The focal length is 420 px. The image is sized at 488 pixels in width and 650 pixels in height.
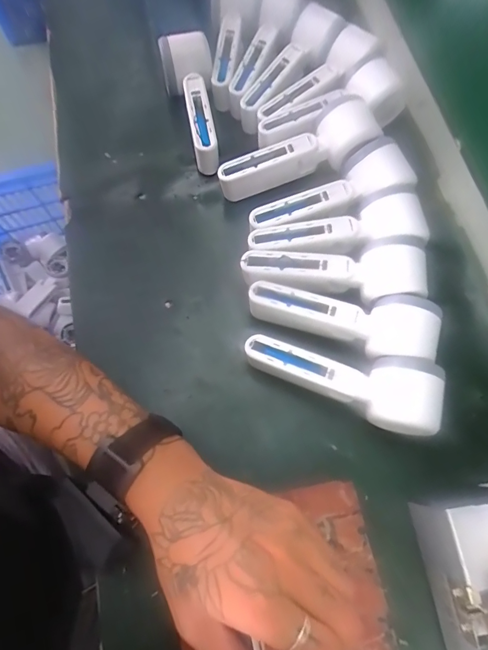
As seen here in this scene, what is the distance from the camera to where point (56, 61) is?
50.0cm

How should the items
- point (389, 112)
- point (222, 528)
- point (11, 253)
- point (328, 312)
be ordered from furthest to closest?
point (11, 253), point (389, 112), point (328, 312), point (222, 528)

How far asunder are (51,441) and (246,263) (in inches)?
8.46

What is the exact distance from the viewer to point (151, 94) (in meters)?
0.468

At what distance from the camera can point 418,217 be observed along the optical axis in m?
0.373

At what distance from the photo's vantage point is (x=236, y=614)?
22.2cm

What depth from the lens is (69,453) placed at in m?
0.293

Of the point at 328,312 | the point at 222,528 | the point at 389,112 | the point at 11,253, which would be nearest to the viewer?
the point at 222,528

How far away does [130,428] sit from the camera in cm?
29.5

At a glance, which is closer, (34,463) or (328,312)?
(328,312)

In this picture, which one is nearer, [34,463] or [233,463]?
[233,463]

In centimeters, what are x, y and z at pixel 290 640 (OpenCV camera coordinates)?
(2.4, 16.3, 21.5)

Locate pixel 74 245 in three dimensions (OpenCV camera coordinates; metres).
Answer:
(-0.172, -0.081, 0.423)

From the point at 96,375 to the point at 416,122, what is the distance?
411mm

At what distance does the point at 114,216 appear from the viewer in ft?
1.410

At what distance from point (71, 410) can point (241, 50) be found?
1.313 feet

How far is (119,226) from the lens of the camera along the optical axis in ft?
1.409

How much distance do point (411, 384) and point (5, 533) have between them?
37.0cm

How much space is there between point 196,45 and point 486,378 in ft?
1.455

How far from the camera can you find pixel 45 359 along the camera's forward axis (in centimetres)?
31.4

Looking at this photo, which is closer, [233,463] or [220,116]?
[233,463]

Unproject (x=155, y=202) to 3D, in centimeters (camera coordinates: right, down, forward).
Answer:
(-9.4, -13.0, 44.2)

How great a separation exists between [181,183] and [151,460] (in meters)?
0.294
